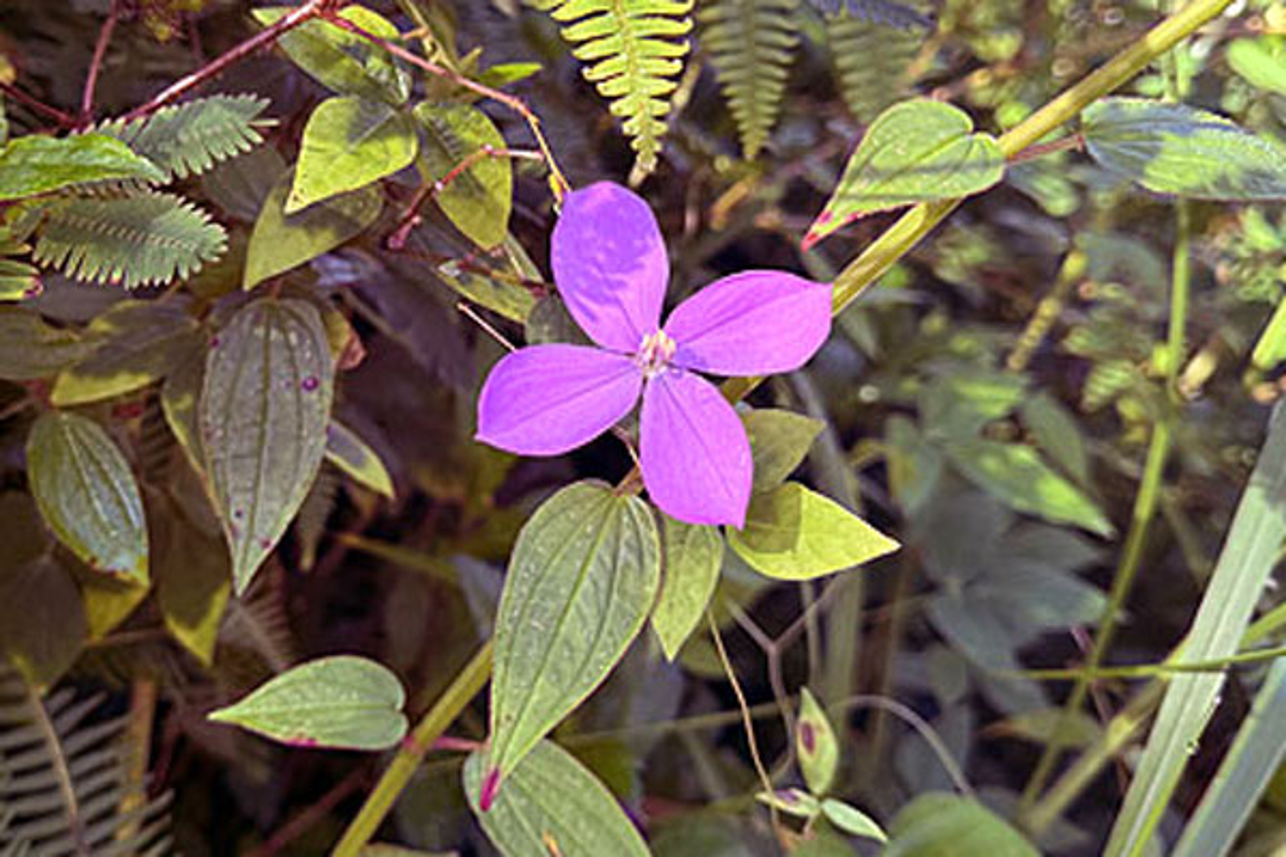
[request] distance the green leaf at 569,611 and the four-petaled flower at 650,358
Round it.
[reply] 2 inches
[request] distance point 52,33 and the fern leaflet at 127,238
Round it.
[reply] 4 inches
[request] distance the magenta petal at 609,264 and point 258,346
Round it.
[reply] 3 inches
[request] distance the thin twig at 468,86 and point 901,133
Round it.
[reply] 3 inches
